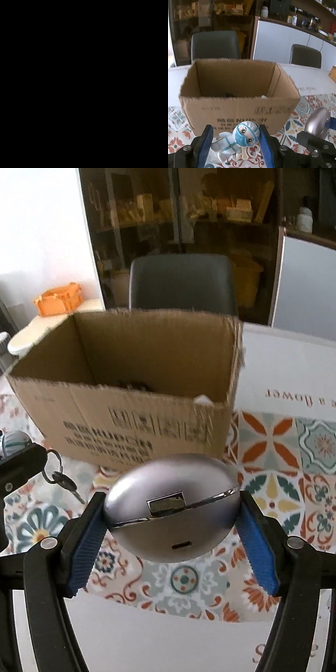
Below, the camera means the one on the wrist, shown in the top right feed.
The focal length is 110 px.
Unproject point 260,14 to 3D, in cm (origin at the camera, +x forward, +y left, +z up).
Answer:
(109.3, -12.4, 80.6)

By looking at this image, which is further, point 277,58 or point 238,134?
point 277,58

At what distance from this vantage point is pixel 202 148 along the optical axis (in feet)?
0.218

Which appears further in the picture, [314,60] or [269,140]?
[314,60]

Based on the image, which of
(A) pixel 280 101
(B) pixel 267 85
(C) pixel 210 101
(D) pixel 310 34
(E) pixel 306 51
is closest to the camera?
(C) pixel 210 101

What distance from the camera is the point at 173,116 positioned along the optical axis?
274mm

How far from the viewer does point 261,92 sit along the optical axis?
37.4 centimetres

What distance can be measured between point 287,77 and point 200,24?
1063 mm

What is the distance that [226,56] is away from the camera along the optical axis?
850mm

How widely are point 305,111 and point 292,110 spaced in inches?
8.45

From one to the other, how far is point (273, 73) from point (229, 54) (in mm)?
614

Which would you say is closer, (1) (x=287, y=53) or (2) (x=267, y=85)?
(2) (x=267, y=85)

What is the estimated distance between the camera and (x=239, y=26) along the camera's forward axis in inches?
42.54

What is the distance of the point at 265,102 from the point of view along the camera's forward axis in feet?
0.617

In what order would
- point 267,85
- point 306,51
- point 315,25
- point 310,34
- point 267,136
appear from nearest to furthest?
point 267,136 < point 267,85 < point 306,51 < point 310,34 < point 315,25

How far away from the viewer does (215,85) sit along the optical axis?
321 millimetres

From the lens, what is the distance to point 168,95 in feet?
1.105

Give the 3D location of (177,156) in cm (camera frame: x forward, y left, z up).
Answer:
(4.9, 5.0, -4.8)

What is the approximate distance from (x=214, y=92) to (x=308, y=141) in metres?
0.302

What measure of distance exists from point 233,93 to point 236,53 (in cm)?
59.2

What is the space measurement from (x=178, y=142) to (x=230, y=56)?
749 millimetres

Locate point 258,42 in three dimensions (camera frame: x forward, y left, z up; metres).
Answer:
(1.036, -0.075, 0.408)

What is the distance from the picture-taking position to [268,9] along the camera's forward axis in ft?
3.732
